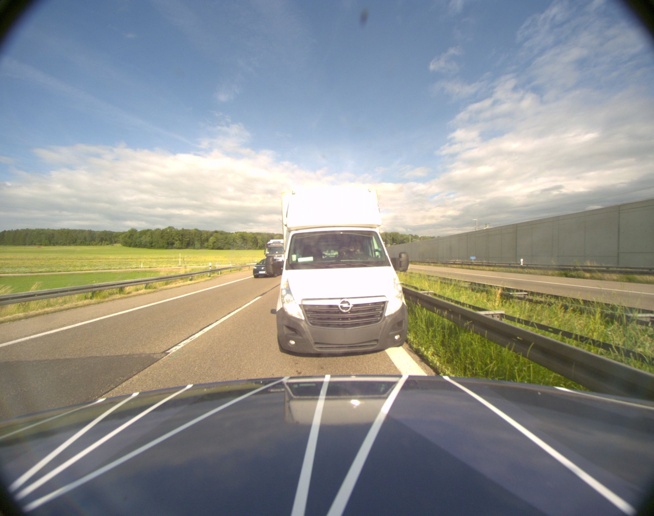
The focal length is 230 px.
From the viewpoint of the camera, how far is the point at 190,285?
51.7 ft

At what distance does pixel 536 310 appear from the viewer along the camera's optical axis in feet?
14.4

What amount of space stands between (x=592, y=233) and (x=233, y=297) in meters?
30.8

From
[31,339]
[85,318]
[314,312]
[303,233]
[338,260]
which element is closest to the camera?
[314,312]

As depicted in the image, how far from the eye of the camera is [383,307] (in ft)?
10.2

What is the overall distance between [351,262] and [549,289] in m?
12.3

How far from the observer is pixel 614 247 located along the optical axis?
19533 mm

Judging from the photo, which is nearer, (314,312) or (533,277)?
(314,312)

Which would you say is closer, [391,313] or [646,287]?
[391,313]

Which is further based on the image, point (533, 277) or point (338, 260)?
point (533, 277)

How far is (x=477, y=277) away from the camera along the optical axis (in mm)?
18008

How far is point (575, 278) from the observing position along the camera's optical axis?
16790 mm

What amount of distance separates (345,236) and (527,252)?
110ft

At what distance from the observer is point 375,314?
10.0 feet

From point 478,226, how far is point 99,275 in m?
90.0

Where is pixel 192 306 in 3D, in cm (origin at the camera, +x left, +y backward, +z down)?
(519, -876, 174)

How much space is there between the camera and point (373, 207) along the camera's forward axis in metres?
5.30

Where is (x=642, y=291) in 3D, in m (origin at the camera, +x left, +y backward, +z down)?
(-14.49, -10.59, 1.44)

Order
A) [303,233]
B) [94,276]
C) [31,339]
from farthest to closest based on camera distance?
[94,276] > [31,339] > [303,233]

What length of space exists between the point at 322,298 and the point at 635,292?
15.7 m

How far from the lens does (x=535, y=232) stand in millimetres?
26830

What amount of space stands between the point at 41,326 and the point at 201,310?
4076mm

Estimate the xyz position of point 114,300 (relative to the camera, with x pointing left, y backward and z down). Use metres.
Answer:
(9.42, -10.10, 1.77)
